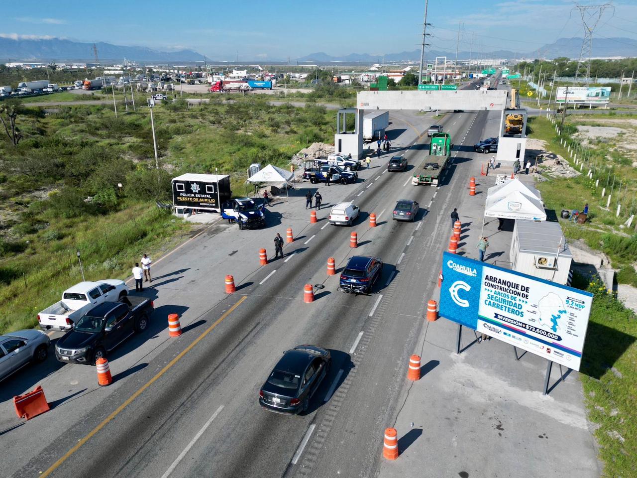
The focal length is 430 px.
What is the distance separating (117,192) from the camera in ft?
138

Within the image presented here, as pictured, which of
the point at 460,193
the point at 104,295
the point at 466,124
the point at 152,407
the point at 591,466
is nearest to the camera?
the point at 591,466

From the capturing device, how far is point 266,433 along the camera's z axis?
12.4 meters

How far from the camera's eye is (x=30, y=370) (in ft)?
53.1

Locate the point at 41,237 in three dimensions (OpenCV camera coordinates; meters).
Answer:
(-21.08, -0.13, 32.62)

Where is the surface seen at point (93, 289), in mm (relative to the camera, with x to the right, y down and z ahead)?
(-10174, 2265, 19406)

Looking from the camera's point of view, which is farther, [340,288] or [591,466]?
[340,288]

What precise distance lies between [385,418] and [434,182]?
2917 cm

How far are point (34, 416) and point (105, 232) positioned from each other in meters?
19.7

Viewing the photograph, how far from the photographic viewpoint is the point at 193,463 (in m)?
11.4

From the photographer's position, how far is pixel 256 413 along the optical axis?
13.2 m

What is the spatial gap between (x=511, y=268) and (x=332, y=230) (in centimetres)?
1215

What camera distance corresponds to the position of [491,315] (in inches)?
574

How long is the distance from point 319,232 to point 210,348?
46.2ft

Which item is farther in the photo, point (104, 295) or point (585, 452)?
point (104, 295)

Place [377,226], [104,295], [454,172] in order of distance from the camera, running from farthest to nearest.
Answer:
[454,172]
[377,226]
[104,295]

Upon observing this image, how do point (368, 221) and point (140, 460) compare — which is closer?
point (140, 460)

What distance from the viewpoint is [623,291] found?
21.7 metres

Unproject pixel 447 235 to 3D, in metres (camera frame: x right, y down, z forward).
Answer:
(8.39, -0.21, 27.95)

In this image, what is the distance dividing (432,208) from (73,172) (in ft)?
132

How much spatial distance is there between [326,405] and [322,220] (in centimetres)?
1937

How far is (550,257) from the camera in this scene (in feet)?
60.6

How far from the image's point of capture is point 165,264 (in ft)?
84.0
